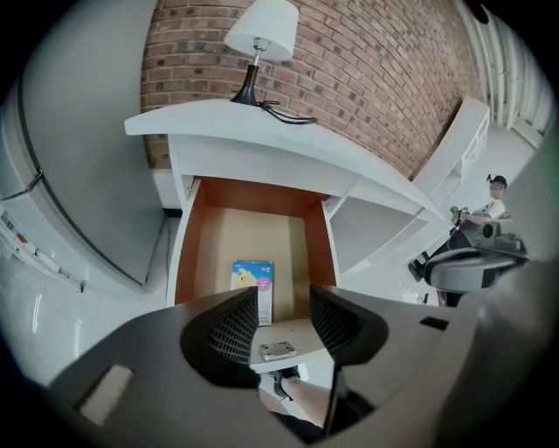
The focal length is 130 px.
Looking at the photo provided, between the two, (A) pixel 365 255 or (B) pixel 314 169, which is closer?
(B) pixel 314 169

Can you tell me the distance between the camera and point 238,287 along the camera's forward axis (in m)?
0.253

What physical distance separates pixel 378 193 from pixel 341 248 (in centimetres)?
65.4

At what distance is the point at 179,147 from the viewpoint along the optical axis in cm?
13.6

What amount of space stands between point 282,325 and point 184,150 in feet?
1.142

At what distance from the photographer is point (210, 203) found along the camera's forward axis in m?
0.307

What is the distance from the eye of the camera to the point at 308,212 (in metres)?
0.371

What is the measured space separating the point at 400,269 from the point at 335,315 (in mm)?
1820

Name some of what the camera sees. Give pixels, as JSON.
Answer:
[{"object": "lamp", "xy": [261, 34]}]

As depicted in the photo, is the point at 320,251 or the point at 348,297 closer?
the point at 348,297

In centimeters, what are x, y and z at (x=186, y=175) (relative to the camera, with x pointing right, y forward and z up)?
(-15.7, 18.5, 7.9)

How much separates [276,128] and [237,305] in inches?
7.06

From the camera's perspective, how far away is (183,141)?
0.434ft

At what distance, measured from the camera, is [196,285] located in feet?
0.781

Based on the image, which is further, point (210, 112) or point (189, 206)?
point (189, 206)

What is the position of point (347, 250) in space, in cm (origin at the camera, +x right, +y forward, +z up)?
(44.7, 84.0, -19.0)

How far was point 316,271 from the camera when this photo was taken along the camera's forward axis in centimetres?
30.1

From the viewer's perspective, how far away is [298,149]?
12.1 cm
